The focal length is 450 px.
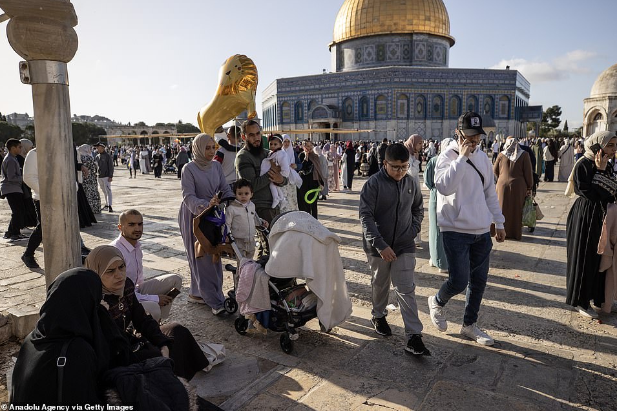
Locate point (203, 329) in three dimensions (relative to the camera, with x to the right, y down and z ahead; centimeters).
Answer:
(-85, 101, 364)

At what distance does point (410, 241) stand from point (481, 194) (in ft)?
2.04

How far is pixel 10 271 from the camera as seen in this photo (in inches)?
208

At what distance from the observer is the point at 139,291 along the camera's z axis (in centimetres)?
310

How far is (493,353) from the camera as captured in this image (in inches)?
124

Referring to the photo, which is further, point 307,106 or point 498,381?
point 307,106

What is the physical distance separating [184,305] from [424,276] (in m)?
2.56

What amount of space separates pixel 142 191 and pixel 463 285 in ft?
40.6

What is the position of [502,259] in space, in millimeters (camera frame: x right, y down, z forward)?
(2418, 672, 5581)

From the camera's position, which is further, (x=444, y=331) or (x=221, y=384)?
(x=444, y=331)

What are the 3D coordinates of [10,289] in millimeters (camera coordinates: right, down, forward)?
(-3093, 873, 4640)

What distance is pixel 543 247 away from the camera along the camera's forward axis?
6154mm

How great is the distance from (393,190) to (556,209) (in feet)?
24.4

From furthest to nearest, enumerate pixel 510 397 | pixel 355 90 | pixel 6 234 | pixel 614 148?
pixel 355 90 → pixel 6 234 → pixel 614 148 → pixel 510 397

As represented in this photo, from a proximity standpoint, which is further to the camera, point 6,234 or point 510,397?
point 6,234

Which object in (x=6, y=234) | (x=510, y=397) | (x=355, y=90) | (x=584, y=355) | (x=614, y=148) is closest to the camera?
(x=510, y=397)

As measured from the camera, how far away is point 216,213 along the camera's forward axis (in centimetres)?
371

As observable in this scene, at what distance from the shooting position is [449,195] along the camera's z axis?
10.8 feet

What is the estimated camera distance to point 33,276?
5085 millimetres

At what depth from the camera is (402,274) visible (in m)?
3.18

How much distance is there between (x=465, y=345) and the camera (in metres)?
3.29

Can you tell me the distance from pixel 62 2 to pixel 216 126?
9.56ft

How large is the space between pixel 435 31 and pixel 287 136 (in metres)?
35.2
